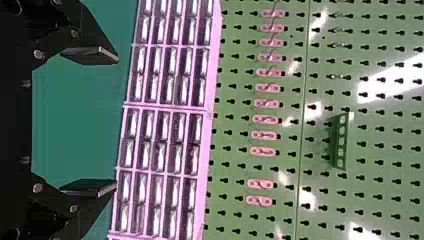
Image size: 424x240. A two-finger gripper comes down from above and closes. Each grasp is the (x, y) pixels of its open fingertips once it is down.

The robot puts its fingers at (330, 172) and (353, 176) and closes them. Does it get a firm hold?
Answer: No

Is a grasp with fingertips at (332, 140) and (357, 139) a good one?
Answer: Yes

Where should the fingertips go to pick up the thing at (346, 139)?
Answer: [[332, 138], [356, 142]]

